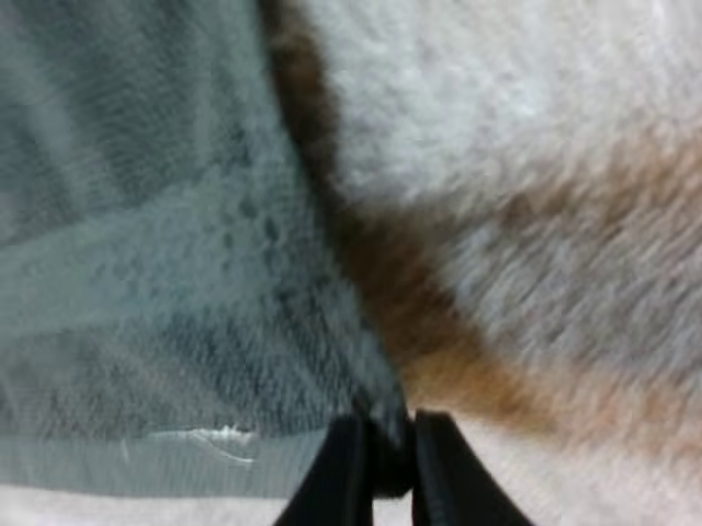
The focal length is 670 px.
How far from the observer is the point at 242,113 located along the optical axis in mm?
117

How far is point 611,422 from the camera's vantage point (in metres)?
0.126

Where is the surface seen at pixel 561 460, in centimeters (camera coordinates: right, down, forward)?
(4.1, 3.8, 13.8)

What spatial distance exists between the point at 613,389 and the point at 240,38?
3.55 inches

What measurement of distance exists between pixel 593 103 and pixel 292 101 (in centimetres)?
5.2

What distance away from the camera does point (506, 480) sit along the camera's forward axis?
0.486ft

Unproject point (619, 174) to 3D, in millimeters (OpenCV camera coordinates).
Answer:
(39, -15, 101)

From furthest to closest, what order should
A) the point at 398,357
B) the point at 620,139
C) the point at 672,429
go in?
the point at 398,357, the point at 672,429, the point at 620,139

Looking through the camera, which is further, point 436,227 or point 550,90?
point 436,227

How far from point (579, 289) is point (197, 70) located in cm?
7.6

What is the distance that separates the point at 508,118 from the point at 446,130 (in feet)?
0.035

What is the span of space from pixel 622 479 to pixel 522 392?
0.084 feet

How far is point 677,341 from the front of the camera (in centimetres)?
11.1

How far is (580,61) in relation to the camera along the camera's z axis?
0.096m

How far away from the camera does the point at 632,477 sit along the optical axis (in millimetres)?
131

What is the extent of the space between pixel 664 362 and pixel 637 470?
0.090 feet

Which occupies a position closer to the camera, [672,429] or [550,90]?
[550,90]

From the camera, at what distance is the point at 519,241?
11.6cm

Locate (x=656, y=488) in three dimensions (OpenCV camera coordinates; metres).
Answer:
(0.057, 0.041, 0.129)

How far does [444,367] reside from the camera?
139 millimetres

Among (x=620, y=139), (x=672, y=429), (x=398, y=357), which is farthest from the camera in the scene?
(x=398, y=357)

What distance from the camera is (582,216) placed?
10.8cm

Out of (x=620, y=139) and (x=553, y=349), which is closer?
(x=620, y=139)
